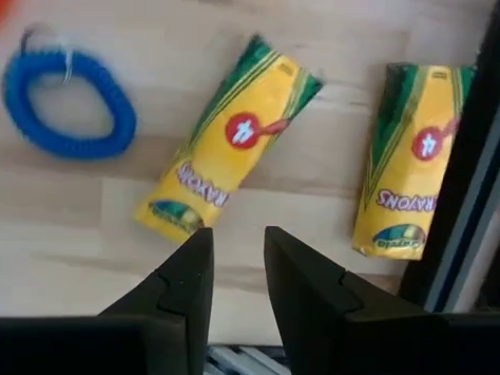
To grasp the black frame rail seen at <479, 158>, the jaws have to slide right.
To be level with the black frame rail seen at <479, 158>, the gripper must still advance 2.5 in.
